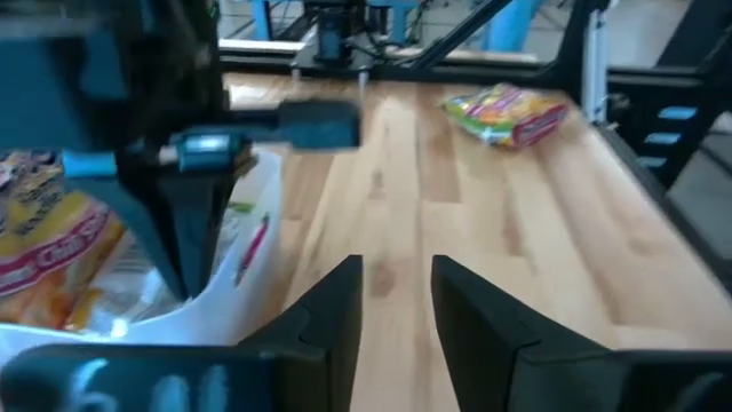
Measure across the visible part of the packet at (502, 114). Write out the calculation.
Physical span ≈ 13.0 cm
Edge pixels: (449, 100), (553, 129)
Apparent span = √((553 − 449)² + (129 − 100)²) = 108 px
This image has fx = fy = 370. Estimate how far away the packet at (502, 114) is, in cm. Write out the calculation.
Distance from the camera = focal length × physical span / apparent span = 370 × 13.0 / 108 = 44.5 cm
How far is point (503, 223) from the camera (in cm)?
32.5
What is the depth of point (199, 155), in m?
0.15
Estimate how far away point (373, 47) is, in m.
0.60
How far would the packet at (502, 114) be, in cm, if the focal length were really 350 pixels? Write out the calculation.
Distance from the camera = focal length × physical span / apparent span = 350 × 13.0 / 108 = 42.1 cm
